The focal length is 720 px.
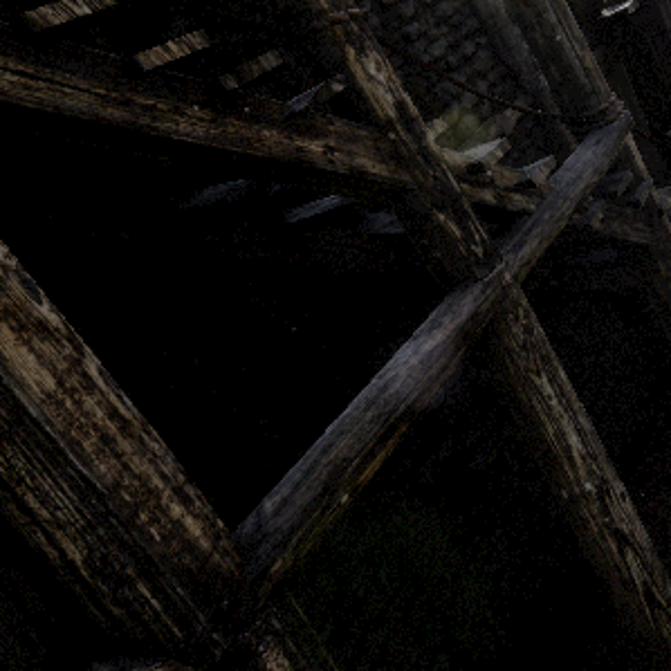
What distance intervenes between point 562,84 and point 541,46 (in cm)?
35

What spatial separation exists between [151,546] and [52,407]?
23.4 inches

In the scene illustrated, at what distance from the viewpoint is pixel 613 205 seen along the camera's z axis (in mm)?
5333

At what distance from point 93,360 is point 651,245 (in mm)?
4646

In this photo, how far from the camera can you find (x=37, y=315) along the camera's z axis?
2.61m

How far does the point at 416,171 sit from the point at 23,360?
2211 millimetres

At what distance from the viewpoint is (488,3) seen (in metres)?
8.04

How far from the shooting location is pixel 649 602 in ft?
16.0

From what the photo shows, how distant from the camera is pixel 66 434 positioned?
8.54 feet

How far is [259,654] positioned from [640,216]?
4.43 meters

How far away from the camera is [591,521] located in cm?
466

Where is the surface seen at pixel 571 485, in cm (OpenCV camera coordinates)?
(152, 94, 457)

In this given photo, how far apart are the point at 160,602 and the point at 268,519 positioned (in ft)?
1.76

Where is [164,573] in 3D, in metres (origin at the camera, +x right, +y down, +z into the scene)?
(-0.56, 0.80, 2.75)

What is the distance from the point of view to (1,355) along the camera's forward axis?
250 cm

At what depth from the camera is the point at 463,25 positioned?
795cm

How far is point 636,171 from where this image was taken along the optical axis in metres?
5.59

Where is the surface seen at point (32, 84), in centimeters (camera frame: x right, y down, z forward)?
(-110, -94, 274)
